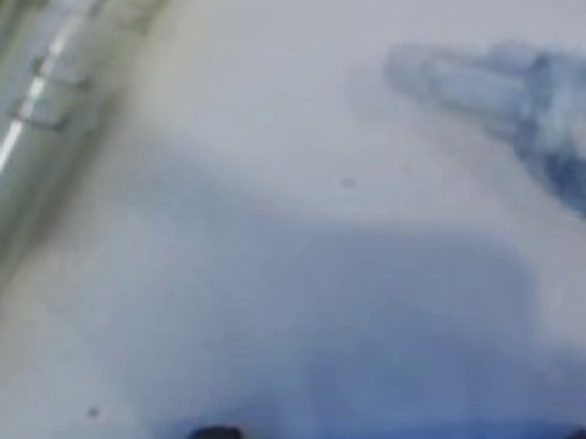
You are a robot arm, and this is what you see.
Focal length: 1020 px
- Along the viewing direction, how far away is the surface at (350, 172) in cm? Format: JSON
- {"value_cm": 11.1}
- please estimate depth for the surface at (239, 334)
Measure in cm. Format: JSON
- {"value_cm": 11.8}
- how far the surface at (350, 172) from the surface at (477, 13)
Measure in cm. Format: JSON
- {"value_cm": 2.2}
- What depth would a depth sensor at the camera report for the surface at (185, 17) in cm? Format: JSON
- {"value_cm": 10.9}
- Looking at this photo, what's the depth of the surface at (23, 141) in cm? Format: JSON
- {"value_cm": 10.5}
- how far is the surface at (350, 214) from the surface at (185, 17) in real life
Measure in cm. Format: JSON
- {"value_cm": 2.7}
